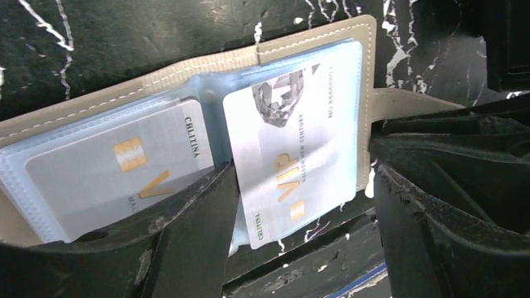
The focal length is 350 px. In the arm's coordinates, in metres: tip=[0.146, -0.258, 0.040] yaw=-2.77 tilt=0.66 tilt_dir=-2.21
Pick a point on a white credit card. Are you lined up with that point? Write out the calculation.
White credit card: pixel (291, 116)
Going straight down, the gripper lands at: (288, 155)
Error right in the image ~ 0.002 m
Error up in the image ~ 0.020 m
Image right, in the arm's axes = (cos(yaw), sin(yaw)) = (cos(-2.77), sin(-2.77)) = (-0.932, -0.363)
Image up, in the arm's axes = (-sin(yaw), cos(yaw)) = (0.363, -0.932)
Move = error right * image right + error up * image up = 0.002 * (-0.932, -0.363) + 0.020 * (0.363, -0.932) = (0.005, -0.019) m
Goal = tip + move = (0.146, -0.258) + (0.005, -0.019) = (0.151, -0.277) m
Distance to move = sqrt(0.005**2 + (-0.019)**2) = 0.01965 m
Lined up (within 0.02 m)? 0.01965 < 0.02, so yes
